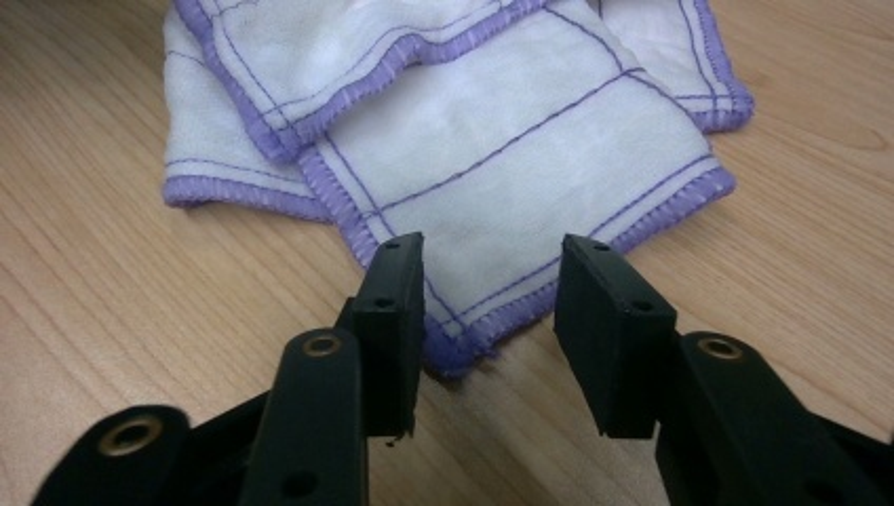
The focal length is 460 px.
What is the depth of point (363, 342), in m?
0.069
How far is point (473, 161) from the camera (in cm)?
12.7
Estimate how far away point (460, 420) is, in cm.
10.1
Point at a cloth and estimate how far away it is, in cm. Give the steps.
Pixel: (526, 142)
Edges: (165, 187), (732, 187)
Size in the image = 732 − 165 = 567 px
Physical size ≈ 14.2 cm
Depth = focal length × physical size / size in the image = 460 × 14.2 / 567 = 11.5 cm
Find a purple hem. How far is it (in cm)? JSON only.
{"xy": [190, 190], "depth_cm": 11.4}
